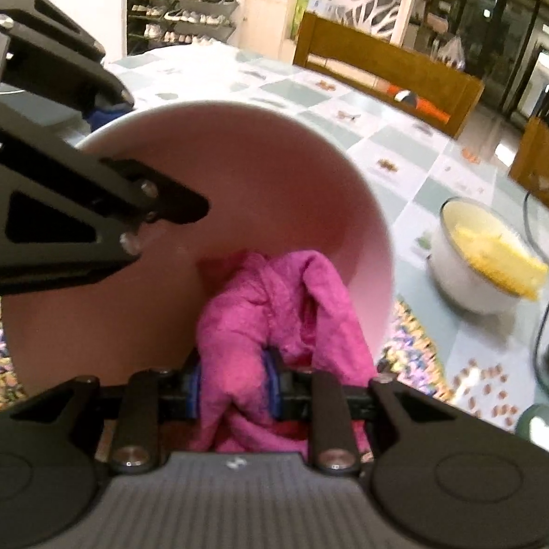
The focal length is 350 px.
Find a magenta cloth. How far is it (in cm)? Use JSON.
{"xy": [291, 303], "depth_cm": 12.7}
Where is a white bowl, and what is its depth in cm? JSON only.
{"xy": [460, 282], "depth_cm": 23.5}
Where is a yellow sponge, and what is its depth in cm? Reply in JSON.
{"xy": [515, 271], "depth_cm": 19.1}
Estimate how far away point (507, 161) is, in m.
2.512
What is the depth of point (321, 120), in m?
0.467
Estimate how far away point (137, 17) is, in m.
2.536
